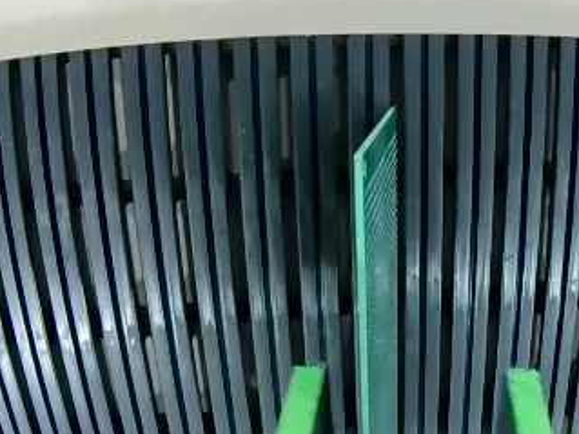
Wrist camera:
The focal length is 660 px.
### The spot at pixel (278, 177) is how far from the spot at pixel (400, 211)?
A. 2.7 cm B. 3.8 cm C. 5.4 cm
B. 3.8 cm

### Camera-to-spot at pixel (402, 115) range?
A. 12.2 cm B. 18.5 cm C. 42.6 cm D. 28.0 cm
B. 18.5 cm

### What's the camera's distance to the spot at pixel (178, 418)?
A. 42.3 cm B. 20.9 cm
B. 20.9 cm

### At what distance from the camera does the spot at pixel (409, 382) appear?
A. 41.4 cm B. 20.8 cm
B. 20.8 cm

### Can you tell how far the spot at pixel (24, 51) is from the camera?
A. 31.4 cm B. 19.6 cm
B. 19.6 cm

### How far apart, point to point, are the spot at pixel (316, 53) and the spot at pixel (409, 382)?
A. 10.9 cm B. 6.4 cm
A. 10.9 cm

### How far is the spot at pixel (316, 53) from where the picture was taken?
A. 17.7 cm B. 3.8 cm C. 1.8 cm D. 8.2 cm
A. 17.7 cm

